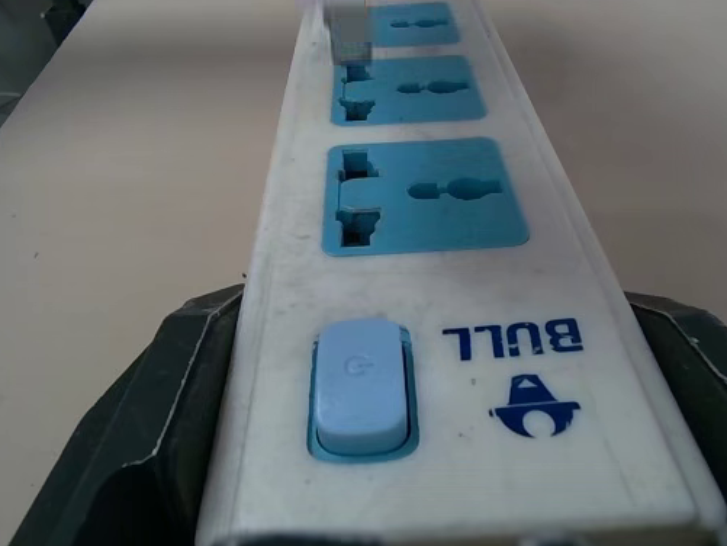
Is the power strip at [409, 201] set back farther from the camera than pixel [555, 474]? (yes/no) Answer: Yes
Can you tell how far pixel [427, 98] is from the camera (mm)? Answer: Approx. 115 mm
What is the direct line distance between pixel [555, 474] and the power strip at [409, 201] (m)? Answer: Approx. 0.05 m
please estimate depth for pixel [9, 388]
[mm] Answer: Approx. 117 mm
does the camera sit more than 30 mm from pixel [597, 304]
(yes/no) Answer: Yes
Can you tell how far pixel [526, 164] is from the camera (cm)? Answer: Approx. 10 cm
